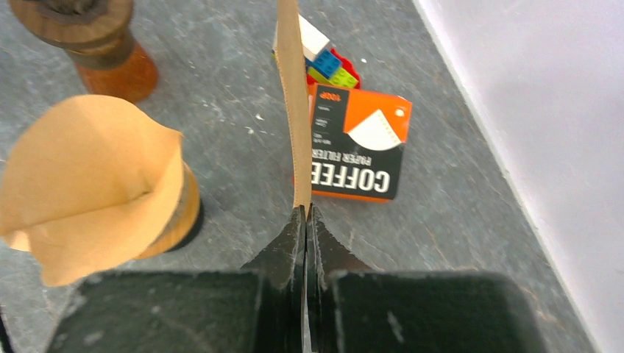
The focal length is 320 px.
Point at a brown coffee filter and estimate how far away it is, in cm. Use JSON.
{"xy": [94, 176], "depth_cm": 22.9}
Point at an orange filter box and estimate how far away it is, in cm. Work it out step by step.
Position in the image: (360, 118)
Endpoints: (347, 198), (360, 91)
Size in the image = sqrt((360 - 347)**2 + (198 - 91)**2) = 108 px
Physical size ~ 13.9 cm
Depth = focal length * physical size / size in the image = 320 * 13.9 / 108 = 41.2 cm
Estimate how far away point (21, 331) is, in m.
0.343
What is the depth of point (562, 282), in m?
0.521
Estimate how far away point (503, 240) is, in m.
0.512
